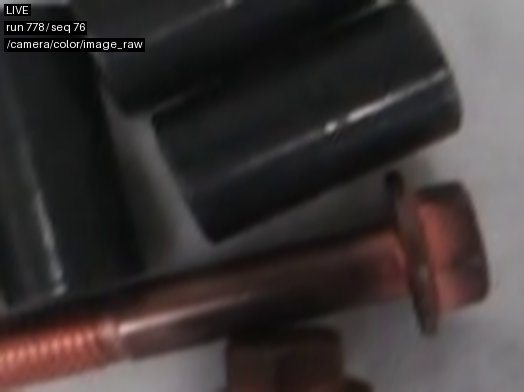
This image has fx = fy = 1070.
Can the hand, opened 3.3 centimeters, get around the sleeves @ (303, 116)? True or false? True.
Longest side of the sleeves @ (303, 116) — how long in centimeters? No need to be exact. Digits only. 3
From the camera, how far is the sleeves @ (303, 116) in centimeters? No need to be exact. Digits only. 13
